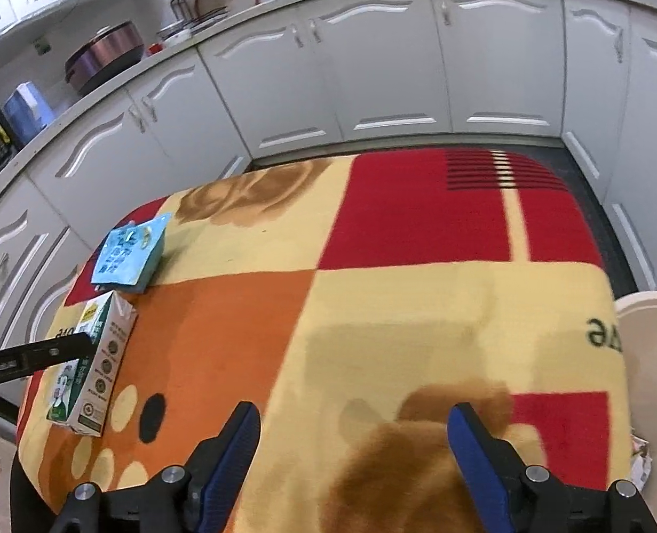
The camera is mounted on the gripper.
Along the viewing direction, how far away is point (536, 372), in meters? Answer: About 0.131 meters from the camera.
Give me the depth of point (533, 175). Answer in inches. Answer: 9.0 inches or so.
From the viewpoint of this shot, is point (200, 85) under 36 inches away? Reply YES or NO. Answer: NO
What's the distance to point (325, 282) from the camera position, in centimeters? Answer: Its depth is about 21.1 centimeters.
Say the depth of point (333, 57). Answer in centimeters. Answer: I'd estimate 108.4 centimeters.
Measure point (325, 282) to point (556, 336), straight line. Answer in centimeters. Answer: Around 14.2 centimeters, point to point.
